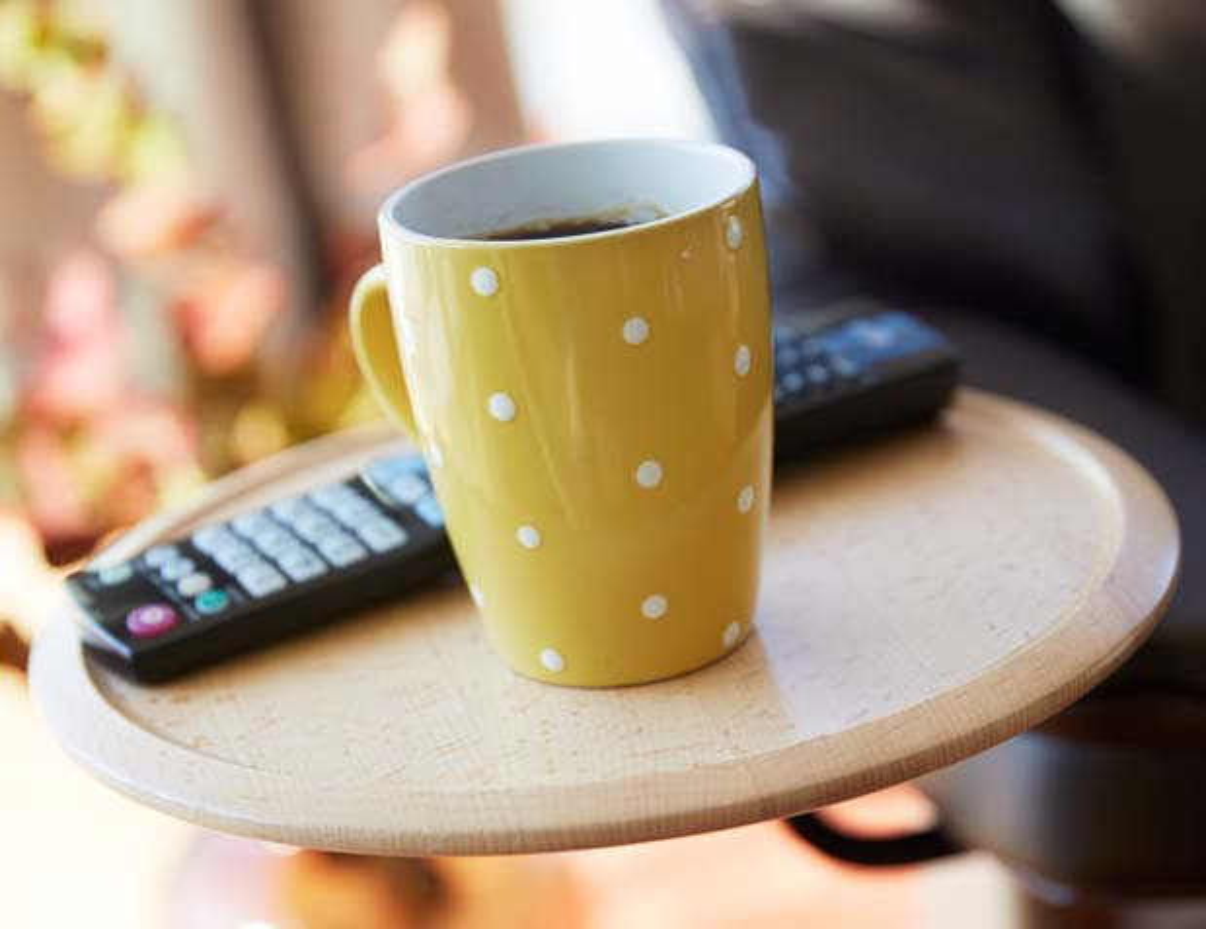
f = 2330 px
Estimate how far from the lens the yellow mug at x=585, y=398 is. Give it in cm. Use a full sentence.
From the lens, the yellow mug at x=585, y=398 is about 49.9 centimetres away.
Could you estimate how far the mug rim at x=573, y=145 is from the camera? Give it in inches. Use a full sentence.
In this image, the depth of the mug rim at x=573, y=145 is roughly 21.5 inches.
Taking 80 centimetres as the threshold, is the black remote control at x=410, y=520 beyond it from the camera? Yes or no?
No.
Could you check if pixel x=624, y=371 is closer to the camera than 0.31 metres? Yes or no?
No.
